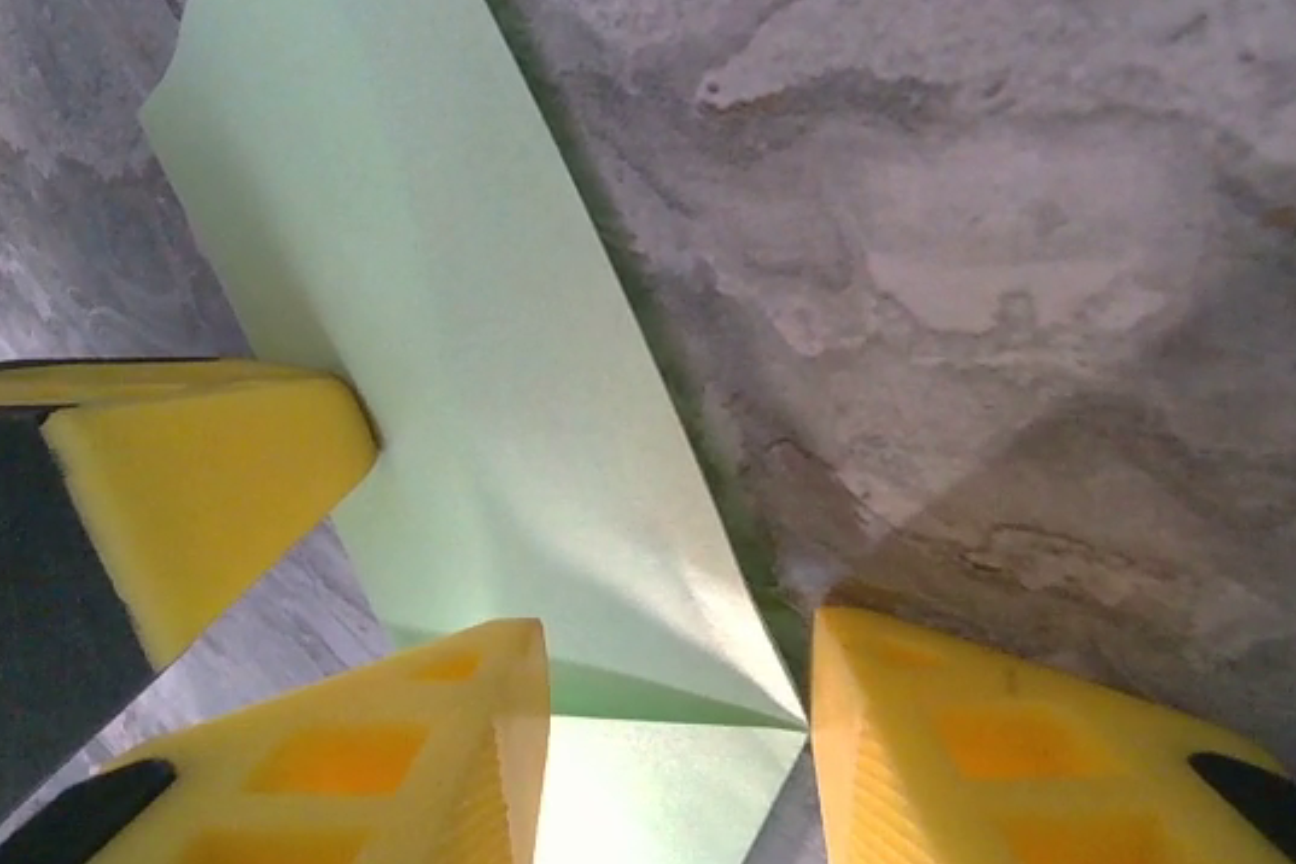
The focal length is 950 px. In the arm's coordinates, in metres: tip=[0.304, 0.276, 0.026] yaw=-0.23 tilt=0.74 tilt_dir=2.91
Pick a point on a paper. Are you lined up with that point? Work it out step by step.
Paper: at (353, 141)
Spot straight below the gripper: (737, 607)
Gap right in the picture ≈ -0.058 m
Gap up in the picture ≈ 0.041 m
Picture right, in the arm's axes = (cos(yaw), sin(yaw)) = (cos(-0.23), sin(-0.23)) = (0.974, -0.228)
Picture up, in the arm's axes = (-sin(yaw), cos(yaw)) = (0.228, 0.974)
Move = gap right × picture right + gap up × picture up = -0.058 × (0.974, -0.228) + 0.041 × (0.228, 0.974) = (-0.047, 0.053) m
Target = tip + move = (0.304, 0.276) + (-0.047, 0.053) = (0.257, 0.329) m
Length of the move = √((-0.047)² + 0.053²) = 0.071 m
Lined up (within 0.02 m)? 0.071 ≥ 0.02, so no
